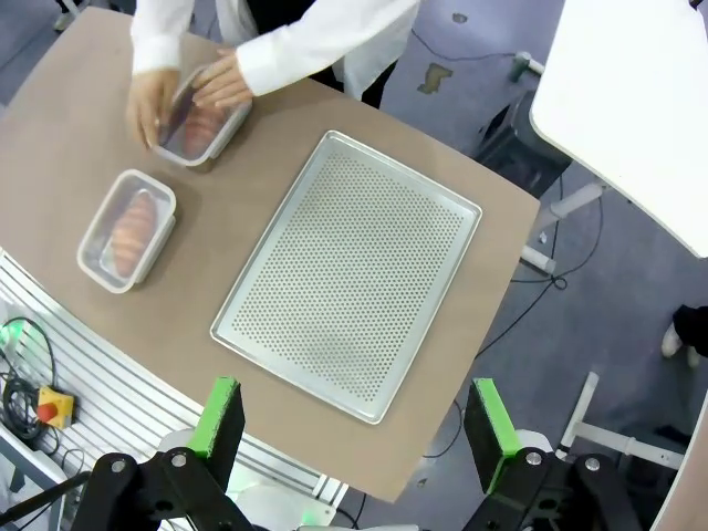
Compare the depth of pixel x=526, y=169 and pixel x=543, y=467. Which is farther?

pixel x=526, y=169

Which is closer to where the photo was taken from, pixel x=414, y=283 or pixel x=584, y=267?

pixel x=414, y=283

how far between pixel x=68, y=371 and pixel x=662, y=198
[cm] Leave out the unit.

141

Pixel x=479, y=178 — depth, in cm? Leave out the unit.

69

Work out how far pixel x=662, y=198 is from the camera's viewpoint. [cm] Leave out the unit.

72

